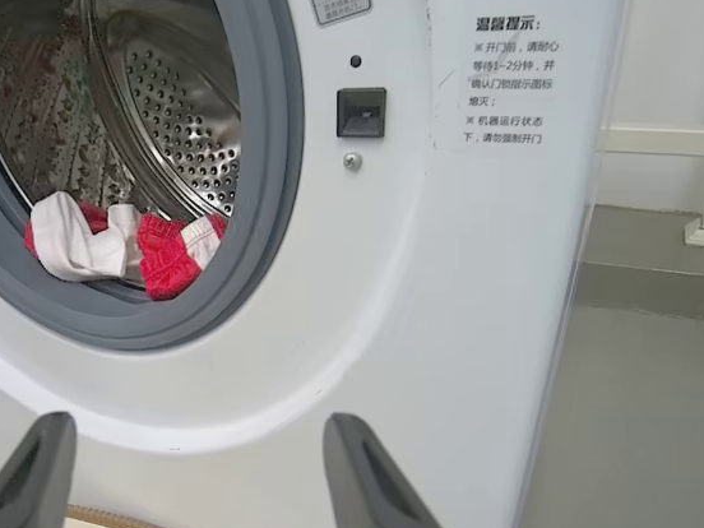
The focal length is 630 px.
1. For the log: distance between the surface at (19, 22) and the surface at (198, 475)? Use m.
roughly 0.44 m
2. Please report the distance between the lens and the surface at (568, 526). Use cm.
roughly 69 cm
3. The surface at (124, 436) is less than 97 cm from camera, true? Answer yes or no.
yes
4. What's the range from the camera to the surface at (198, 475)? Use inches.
roughly 17 in
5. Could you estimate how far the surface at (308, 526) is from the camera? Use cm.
roughly 43 cm
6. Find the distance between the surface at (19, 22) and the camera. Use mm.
roughly 546 mm
